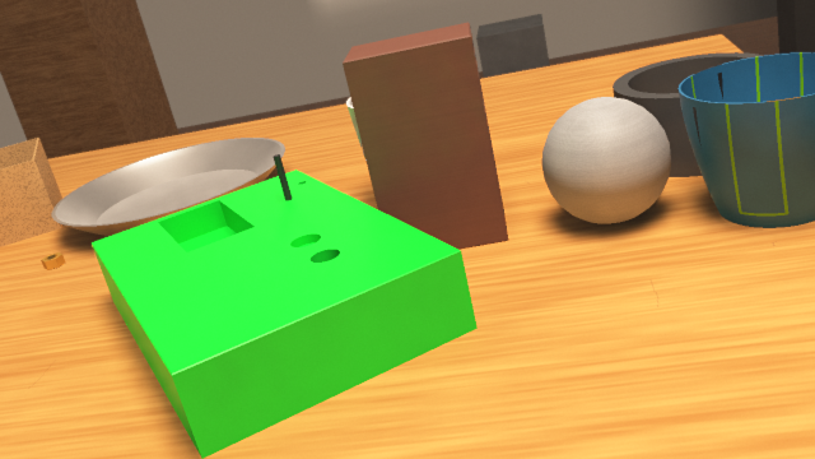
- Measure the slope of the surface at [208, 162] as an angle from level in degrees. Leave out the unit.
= 36
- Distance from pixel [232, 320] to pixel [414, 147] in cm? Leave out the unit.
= 14.6
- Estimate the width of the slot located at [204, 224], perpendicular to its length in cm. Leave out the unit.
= 3.8
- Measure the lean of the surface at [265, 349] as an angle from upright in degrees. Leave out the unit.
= 0
